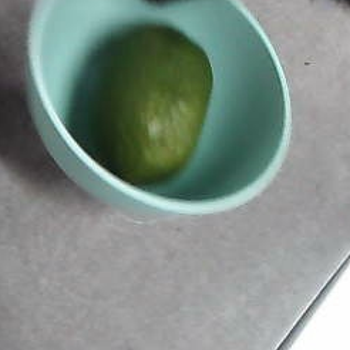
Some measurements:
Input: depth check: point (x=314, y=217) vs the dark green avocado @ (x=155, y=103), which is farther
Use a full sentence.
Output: Comparing point (x=314, y=217) with the dark green avocado @ (x=155, y=103), the object at greater depth is point (x=314, y=217).
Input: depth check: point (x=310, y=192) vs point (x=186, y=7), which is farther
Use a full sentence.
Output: Comparing point (x=310, y=192) with point (x=186, y=7), the object at greater depth is point (x=310, y=192).
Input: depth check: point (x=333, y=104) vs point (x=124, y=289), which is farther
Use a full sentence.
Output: Comparing point (x=333, y=104) with point (x=124, y=289), the object at greater depth is point (x=333, y=104).
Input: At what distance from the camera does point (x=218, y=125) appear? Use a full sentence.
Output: Along the camera's viewing axis, point (x=218, y=125) is 340 mm out.
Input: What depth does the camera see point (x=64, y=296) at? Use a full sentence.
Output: Point (x=64, y=296) lies at roughly 311 mm from the camera.
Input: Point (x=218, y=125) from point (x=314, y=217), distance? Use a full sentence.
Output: The direct distance between point (x=218, y=125) and point (x=314, y=217) works out to 104 mm.
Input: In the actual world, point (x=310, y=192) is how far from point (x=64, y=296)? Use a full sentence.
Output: A string stretched from point (x=310, y=192) to point (x=64, y=296) would measure 177 mm.
